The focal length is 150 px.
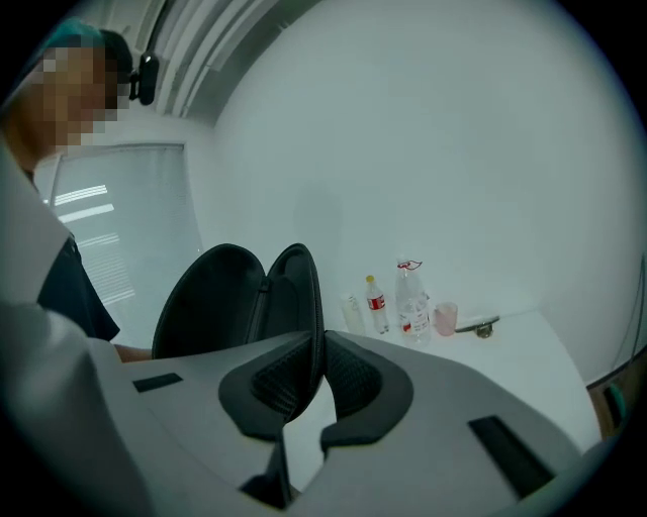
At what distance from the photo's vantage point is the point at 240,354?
0.217 ft

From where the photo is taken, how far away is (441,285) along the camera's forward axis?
439 mm

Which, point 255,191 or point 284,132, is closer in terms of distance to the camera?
point 284,132

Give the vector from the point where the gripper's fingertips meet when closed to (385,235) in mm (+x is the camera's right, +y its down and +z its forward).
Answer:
(232, -127, 409)

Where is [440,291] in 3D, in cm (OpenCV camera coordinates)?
(40.8, 12.0, 44.4)

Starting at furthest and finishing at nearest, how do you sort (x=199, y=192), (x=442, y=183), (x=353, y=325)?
(x=199, y=192) > (x=353, y=325) > (x=442, y=183)

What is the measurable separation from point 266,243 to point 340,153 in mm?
627

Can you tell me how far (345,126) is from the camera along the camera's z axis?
1.578 feet

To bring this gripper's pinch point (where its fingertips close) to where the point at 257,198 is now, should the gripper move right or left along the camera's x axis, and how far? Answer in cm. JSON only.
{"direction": "left", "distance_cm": 38.8}

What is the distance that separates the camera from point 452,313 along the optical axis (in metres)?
0.389

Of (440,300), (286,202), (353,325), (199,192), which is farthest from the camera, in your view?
(199,192)

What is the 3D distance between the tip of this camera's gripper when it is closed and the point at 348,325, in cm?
53.7

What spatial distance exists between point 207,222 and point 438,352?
1.570 metres

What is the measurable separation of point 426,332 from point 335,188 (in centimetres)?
61.4

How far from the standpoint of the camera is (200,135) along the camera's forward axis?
3.329 ft

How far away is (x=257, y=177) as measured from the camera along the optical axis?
821mm

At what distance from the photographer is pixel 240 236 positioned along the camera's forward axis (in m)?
1.030

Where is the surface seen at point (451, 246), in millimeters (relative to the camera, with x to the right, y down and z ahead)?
(409, -31, 399)

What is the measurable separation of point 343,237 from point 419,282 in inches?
12.84

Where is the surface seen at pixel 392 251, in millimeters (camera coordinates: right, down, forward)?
(251, -17, 515)

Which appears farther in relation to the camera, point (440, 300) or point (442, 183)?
point (440, 300)

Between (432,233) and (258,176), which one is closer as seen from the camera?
(432,233)

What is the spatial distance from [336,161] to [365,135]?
147mm

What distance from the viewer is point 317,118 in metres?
0.530

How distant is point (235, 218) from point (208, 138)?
101.4 centimetres

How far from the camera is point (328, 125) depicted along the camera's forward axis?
1.696ft

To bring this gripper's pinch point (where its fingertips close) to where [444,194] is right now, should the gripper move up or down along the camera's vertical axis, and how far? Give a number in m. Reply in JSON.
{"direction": "up", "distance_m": 0.244}
